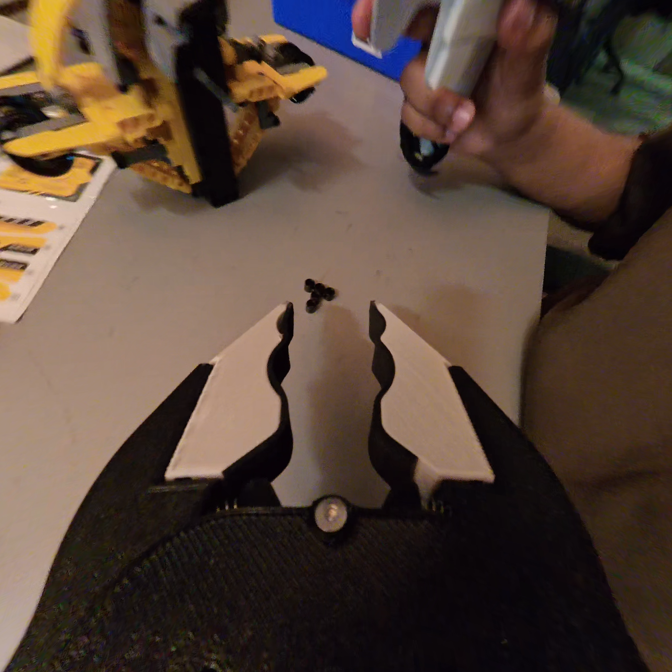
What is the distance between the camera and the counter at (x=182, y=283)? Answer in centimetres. The camera is 20 cm from the counter at (x=182, y=283).
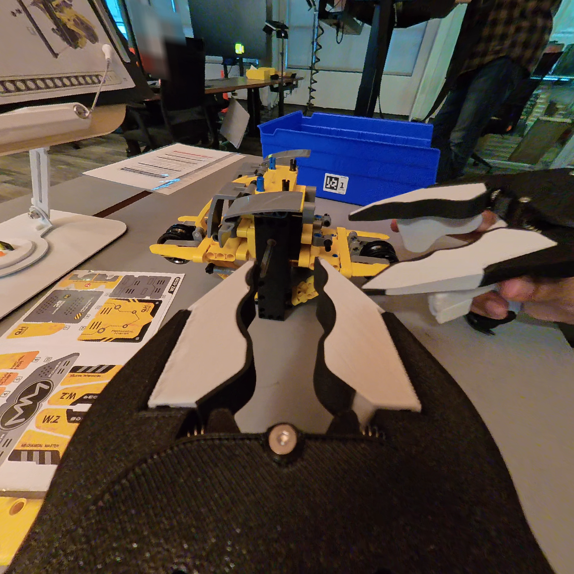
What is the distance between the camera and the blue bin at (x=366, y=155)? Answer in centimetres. The camera is 37 cm from the blue bin at (x=366, y=155).
